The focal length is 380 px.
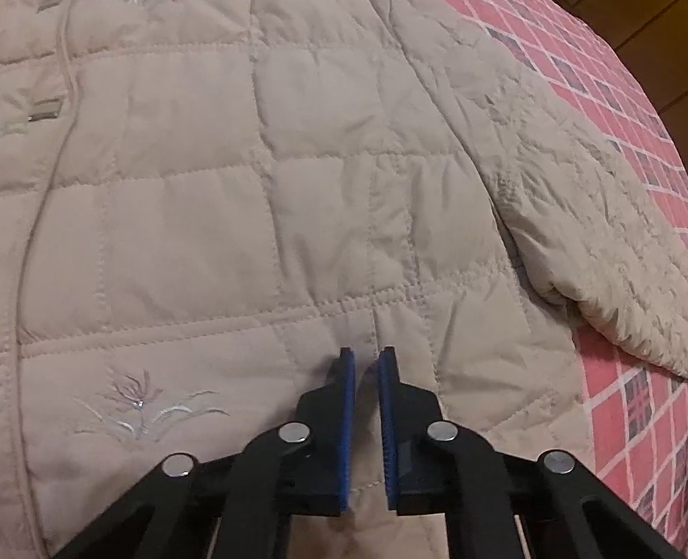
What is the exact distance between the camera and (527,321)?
0.516 feet

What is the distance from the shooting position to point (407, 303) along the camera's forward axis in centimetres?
13.9

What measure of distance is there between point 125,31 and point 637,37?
1.843 meters

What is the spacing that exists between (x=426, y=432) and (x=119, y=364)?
90 millimetres

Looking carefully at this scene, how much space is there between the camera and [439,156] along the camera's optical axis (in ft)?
0.538

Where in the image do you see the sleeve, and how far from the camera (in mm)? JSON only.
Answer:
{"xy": [580, 186], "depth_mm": 196}

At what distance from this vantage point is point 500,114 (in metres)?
0.189

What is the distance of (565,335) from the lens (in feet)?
0.544

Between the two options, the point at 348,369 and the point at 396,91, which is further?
the point at 396,91

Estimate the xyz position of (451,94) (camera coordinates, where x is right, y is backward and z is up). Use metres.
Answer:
(0.057, -0.180, 0.100)

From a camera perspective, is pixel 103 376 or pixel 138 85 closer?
pixel 103 376

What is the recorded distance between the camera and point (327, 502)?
0.067 metres

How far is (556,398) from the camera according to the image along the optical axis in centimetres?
15.3

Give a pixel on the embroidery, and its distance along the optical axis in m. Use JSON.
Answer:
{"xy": [143, 396], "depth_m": 0.099}

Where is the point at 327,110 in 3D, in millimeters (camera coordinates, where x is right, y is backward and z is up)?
(-8, -150, 72)

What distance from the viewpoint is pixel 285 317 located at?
0.401ft

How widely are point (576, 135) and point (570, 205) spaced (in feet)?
0.273

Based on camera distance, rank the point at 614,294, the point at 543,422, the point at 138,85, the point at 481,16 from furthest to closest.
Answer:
the point at 481,16, the point at 614,294, the point at 543,422, the point at 138,85

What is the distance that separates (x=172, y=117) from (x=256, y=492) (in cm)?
13.0
